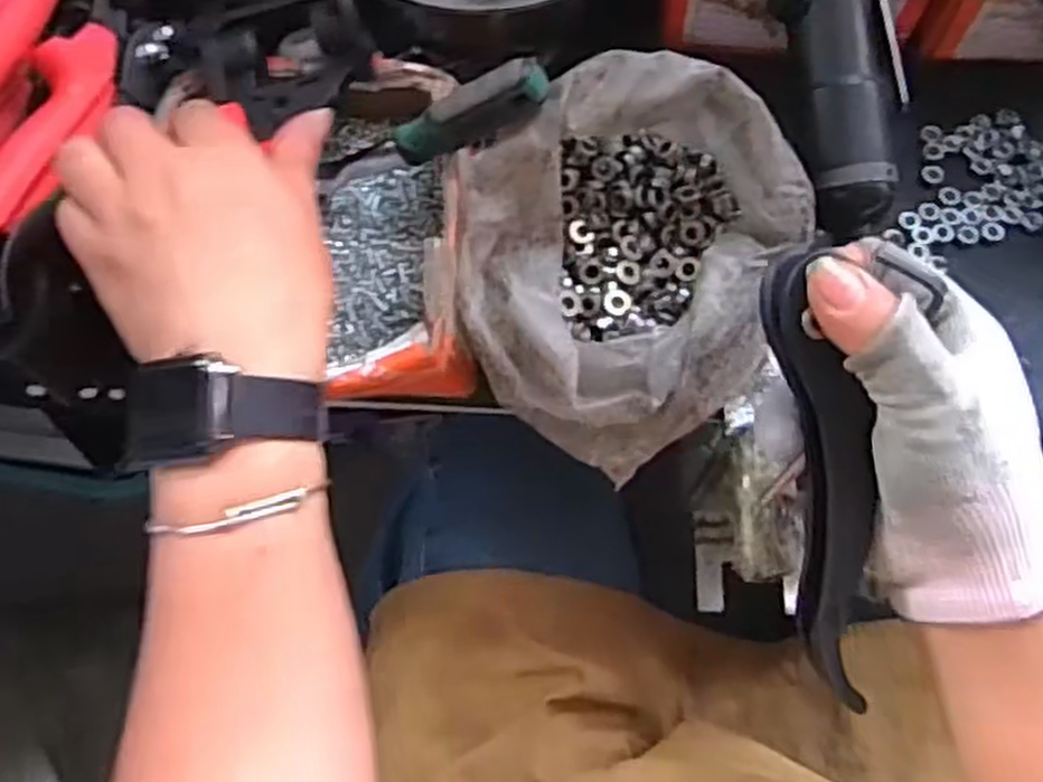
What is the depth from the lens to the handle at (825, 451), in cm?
30.0
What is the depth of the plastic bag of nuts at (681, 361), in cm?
37.3
